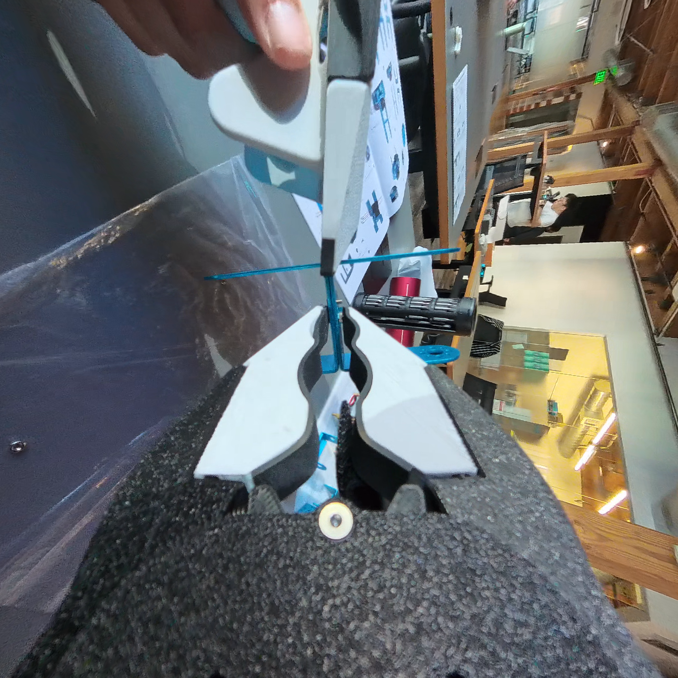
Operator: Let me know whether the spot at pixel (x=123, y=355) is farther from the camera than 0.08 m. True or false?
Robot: True.
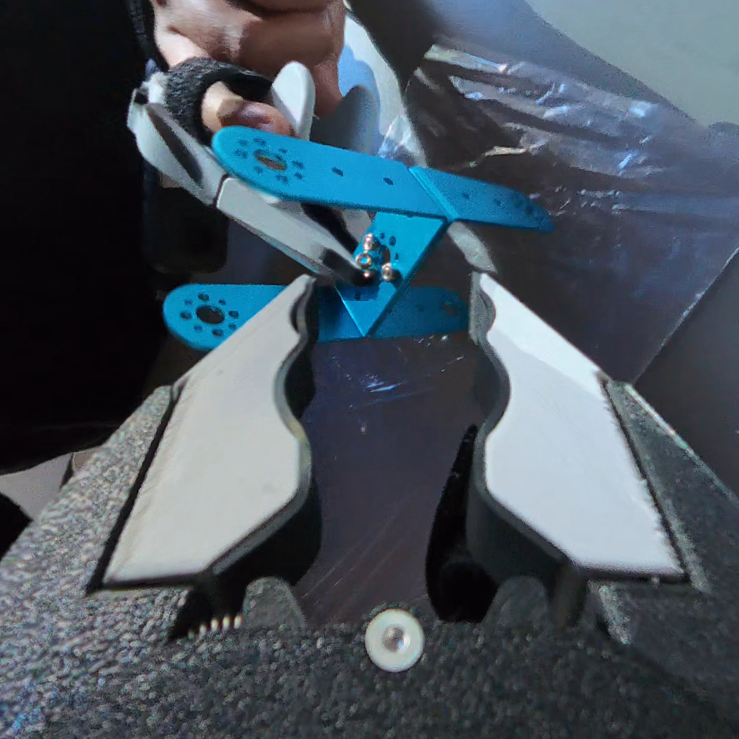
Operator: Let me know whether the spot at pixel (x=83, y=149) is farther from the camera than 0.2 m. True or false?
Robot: True.
